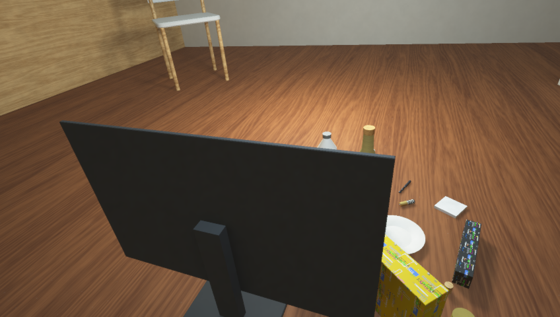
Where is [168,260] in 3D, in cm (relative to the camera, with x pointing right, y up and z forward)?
(-26.1, -23.8, 71.0)

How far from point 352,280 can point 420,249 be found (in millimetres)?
403

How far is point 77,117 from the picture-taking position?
192.7 centimetres

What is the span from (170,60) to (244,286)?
1903mm

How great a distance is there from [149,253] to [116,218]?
0.370 feet

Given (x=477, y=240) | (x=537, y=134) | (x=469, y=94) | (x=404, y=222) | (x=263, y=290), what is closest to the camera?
(x=263, y=290)

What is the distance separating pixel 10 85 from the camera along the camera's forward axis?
83.59 inches

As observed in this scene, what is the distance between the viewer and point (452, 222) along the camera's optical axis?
90.1 cm

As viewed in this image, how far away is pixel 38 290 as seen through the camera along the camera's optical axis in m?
0.813

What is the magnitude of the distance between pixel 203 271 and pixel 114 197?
0.820 ft

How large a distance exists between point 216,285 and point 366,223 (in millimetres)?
366

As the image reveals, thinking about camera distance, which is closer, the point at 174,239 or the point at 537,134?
the point at 174,239

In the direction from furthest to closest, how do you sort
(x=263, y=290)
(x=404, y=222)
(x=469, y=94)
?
(x=469, y=94)
(x=404, y=222)
(x=263, y=290)

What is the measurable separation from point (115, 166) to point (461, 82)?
202.0 centimetres

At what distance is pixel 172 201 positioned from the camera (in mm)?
586

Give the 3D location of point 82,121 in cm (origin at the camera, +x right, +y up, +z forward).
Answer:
(-121.6, 22.9, 187.0)

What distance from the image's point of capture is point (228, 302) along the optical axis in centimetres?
65.7

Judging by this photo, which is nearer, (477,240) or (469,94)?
(477,240)

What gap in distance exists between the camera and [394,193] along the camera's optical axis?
1.036 meters

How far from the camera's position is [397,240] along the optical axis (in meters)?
0.857

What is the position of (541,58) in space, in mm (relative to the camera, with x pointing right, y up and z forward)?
(1887, 723, 2198)

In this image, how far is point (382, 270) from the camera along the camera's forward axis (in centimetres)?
61.4
